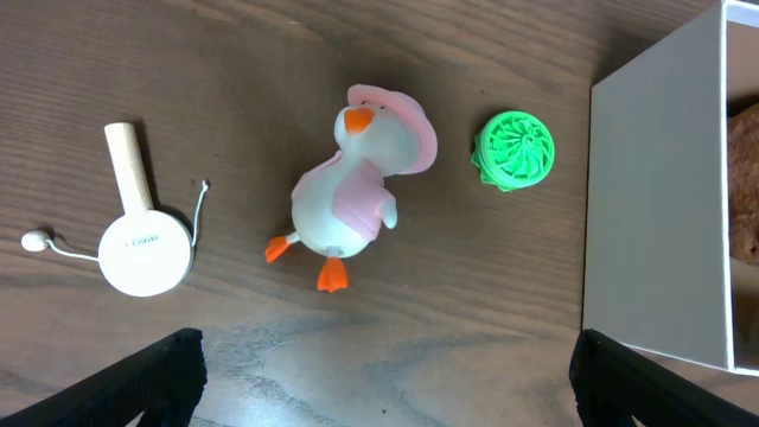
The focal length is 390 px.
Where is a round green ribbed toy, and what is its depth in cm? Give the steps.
Position in the image: (512, 158)
Opposite edges: (479, 167), (549, 132)
Size in the image = √((549 − 479)² + (167 − 132)²) = 78 px
True size ≈ 5.2 cm
Distance = focal length × true size ÷ size in the image = 390 × 5.2 ÷ 78 = 26.0 cm
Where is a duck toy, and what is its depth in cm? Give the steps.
Position in the image: (344, 203)
Opposite edges: (320, 253), (407, 96)
Size in the image = √((407 − 320)² + (253 − 96)²) = 179 px
True size ≈ 10.3 cm
Distance = focal length × true size ÷ size in the image = 390 × 10.3 ÷ 179 = 22.4 cm
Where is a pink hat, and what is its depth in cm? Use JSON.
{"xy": [362, 93], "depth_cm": 22.4}
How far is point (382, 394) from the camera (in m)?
0.24
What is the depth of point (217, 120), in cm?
25.0
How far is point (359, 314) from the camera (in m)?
0.25
